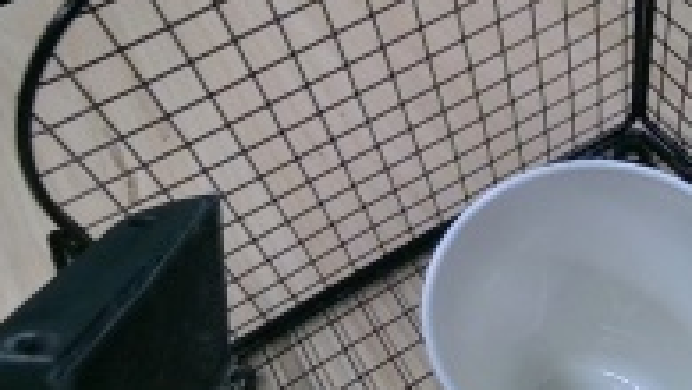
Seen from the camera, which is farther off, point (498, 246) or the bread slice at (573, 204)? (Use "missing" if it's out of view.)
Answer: missing
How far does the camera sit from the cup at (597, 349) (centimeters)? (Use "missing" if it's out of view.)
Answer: 24.4
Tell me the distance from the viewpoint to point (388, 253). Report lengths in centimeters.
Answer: 30.2
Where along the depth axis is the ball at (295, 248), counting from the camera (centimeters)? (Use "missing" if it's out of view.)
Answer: missing
